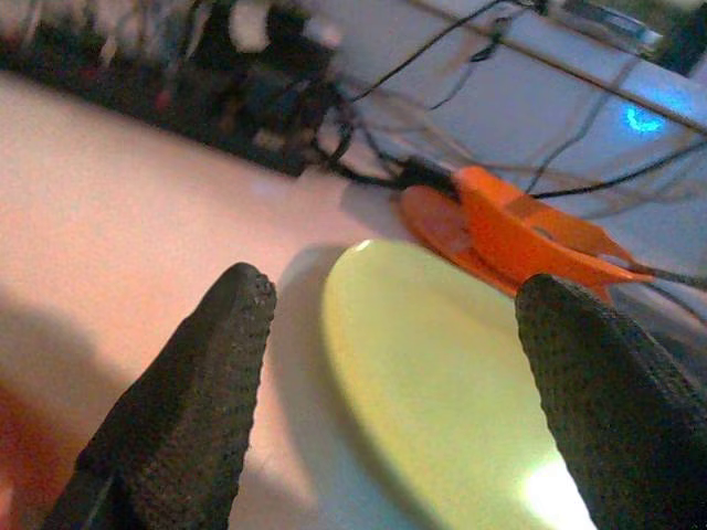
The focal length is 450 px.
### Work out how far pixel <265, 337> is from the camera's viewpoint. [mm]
Depth: 95 mm.

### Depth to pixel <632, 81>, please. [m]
Its depth is about 0.491 m.

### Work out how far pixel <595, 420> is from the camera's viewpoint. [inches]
Approximately 2.8 in.

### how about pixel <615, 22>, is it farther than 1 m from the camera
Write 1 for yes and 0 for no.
0

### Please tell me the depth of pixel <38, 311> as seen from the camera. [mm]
Pixel <38, 311> sits about 171 mm away.

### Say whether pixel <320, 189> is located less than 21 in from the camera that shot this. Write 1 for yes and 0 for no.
1

